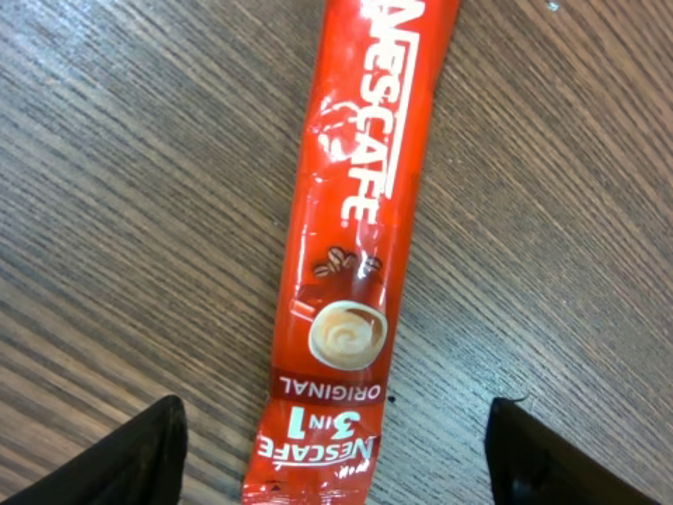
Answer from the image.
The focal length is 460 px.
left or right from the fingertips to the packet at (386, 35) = Right
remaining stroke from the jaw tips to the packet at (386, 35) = 0.03m
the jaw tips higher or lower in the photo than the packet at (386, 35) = Lower
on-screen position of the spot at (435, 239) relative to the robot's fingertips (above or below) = Above
